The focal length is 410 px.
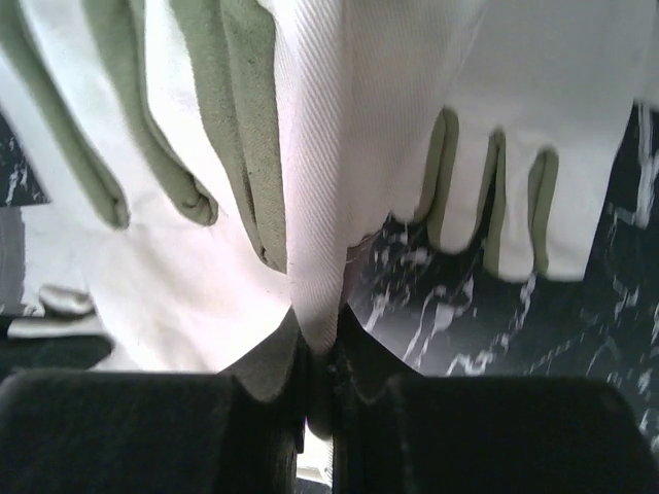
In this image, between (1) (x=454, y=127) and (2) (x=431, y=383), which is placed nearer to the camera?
(2) (x=431, y=383)

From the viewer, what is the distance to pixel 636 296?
0.260 meters

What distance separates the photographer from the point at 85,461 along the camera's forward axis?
0.029m

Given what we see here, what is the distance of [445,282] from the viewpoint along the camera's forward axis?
299 millimetres

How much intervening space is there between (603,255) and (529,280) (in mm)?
48

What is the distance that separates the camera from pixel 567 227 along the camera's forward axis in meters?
0.256

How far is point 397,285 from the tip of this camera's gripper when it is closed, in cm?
17.1

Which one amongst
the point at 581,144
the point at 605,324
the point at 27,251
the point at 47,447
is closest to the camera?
the point at 47,447

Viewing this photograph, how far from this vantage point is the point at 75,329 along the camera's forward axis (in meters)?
0.175

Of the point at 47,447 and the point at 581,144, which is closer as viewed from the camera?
the point at 47,447

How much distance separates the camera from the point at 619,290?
0.263m

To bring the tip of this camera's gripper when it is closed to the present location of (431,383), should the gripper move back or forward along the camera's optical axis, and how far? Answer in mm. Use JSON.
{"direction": "back", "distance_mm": 116}

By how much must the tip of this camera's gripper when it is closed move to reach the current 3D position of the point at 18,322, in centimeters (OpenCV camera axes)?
(-12.7, 1.0, 1.7)

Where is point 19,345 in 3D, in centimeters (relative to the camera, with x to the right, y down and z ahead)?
(-12.4, 3.7, 15.9)

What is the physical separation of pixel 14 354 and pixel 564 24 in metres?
0.336

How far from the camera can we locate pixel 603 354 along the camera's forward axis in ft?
0.887

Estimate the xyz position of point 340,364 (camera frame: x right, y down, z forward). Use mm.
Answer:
(2, 24, 87)

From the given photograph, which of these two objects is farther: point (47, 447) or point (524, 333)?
point (524, 333)

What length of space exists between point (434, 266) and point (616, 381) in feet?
0.469

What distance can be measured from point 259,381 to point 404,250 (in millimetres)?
244

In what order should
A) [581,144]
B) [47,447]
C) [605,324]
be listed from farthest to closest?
[605,324] > [581,144] > [47,447]

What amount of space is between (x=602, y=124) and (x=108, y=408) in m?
0.292

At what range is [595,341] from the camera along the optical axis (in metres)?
0.271

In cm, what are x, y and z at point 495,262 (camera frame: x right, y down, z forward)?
(11.3, 0.8, 27.4)

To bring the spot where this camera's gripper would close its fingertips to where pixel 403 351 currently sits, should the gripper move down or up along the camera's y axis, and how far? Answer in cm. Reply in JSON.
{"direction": "down", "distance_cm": 5.9}

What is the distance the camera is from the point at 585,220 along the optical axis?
25.4cm

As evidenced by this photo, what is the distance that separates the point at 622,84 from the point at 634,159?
0.047m
